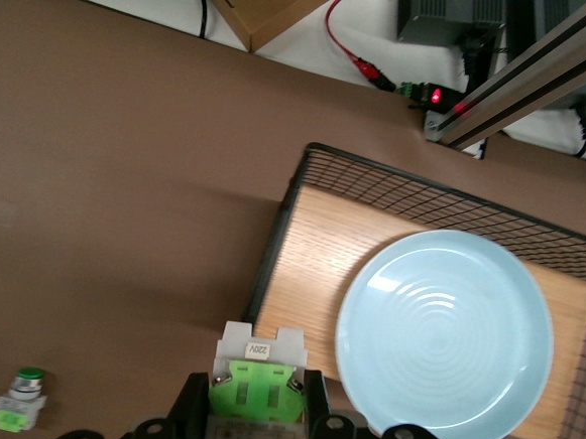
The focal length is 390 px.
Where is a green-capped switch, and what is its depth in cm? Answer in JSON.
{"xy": [21, 401], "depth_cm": 43.8}
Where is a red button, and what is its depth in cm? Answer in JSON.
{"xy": [256, 395], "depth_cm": 14.8}
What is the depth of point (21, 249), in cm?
47.1
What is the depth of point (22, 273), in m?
0.470
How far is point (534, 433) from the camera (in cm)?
34.8
